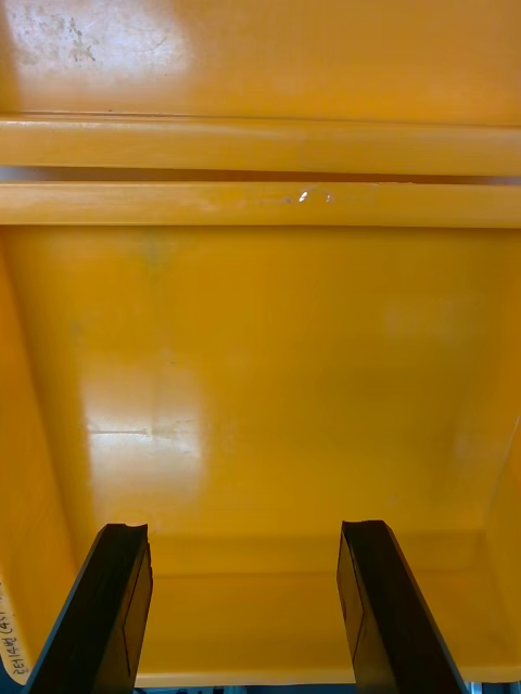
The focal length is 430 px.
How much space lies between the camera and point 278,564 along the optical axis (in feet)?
1.03

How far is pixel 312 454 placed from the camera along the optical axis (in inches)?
10.82

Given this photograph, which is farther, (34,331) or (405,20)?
(34,331)

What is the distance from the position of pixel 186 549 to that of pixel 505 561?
0.730 feet

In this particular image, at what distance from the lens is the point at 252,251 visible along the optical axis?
22.0 centimetres

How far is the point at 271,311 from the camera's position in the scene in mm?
234

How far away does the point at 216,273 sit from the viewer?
225 millimetres

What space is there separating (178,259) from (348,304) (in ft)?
0.31

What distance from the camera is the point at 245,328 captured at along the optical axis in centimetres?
23.8

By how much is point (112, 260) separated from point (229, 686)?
0.28 meters

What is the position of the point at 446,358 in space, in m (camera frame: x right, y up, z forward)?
(0.115, -0.013, 0.248)

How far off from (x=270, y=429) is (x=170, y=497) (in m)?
0.09

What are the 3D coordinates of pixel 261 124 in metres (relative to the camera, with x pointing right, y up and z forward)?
(0.004, 0.072, 0.143)

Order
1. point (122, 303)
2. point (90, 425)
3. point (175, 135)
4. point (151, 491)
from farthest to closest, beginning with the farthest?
point (151, 491) → point (90, 425) → point (122, 303) → point (175, 135)

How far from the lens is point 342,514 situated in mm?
297

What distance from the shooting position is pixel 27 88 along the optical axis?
19.0 centimetres

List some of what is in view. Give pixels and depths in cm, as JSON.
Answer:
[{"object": "yellow bin", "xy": [261, 380], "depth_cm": 25.2}]
